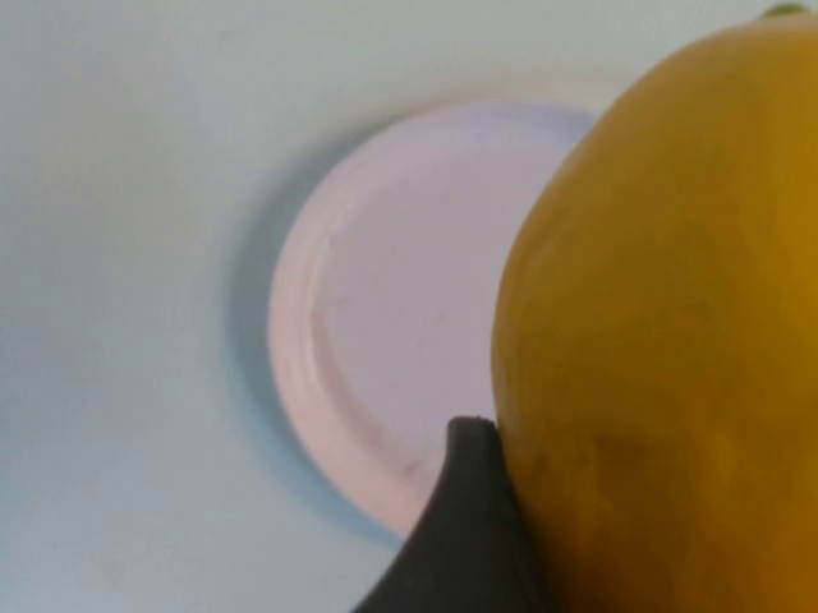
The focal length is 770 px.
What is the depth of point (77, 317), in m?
0.335
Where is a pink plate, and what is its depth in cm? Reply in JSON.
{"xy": [371, 331], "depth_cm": 32.0}
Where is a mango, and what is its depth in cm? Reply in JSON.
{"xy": [666, 331], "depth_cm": 7.8}
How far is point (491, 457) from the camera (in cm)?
9.7
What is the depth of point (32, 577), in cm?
34.5
